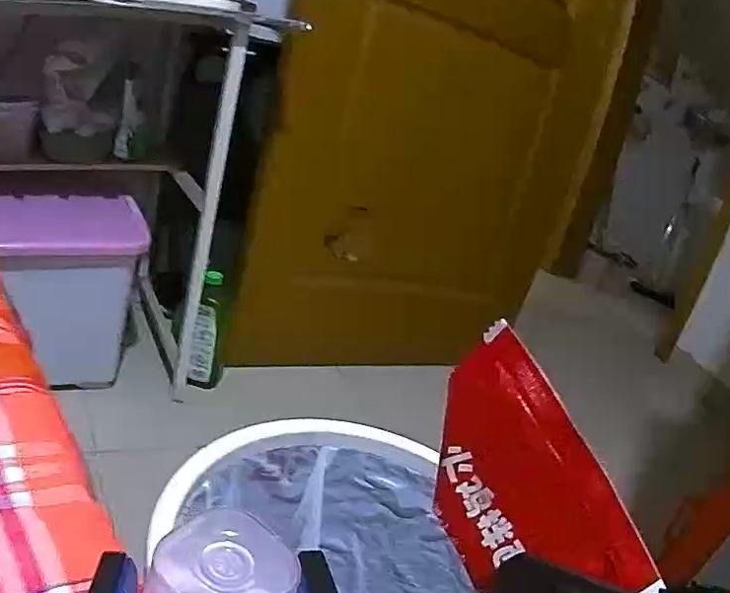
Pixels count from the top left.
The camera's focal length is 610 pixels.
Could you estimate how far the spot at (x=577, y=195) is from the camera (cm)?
277

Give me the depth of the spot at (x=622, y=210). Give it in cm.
303

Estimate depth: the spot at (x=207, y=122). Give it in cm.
117

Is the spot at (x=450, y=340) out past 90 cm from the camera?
Yes.

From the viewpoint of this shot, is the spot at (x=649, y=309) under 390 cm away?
Yes.

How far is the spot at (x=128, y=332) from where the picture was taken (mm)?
1288

